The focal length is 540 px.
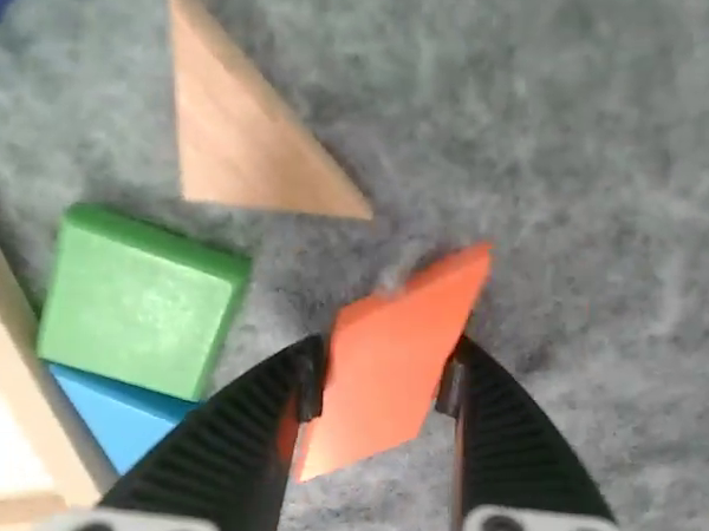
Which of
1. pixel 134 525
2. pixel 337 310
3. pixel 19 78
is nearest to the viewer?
pixel 134 525

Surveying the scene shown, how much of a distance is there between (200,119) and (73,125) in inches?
1.07

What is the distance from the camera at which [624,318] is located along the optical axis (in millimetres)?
113

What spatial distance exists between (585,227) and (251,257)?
6.6 centimetres

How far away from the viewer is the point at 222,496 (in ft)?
0.267

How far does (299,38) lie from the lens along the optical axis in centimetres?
8.8

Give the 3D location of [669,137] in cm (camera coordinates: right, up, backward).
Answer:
(5.5, 2.2, -9.4)

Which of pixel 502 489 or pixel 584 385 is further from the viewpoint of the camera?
pixel 584 385

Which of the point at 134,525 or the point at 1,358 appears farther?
the point at 1,358

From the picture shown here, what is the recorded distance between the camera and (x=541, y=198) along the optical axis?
0.101m

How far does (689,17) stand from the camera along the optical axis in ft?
0.277

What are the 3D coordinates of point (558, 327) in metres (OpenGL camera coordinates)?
(0.043, -0.013, -0.115)

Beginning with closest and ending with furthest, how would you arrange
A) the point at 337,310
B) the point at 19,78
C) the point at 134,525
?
the point at 134,525 < the point at 19,78 < the point at 337,310

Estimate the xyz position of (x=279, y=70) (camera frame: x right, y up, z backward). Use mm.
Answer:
(-13, 33, -91)

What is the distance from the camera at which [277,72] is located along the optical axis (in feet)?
0.299

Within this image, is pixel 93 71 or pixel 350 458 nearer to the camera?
pixel 93 71

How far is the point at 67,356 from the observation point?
0.112m

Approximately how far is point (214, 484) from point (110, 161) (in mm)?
61

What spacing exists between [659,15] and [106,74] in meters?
0.091

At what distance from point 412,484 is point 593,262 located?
0.075m

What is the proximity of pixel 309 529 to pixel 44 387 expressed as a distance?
0.269ft

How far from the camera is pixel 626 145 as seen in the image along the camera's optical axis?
95 millimetres

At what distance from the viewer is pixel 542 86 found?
3.57 inches
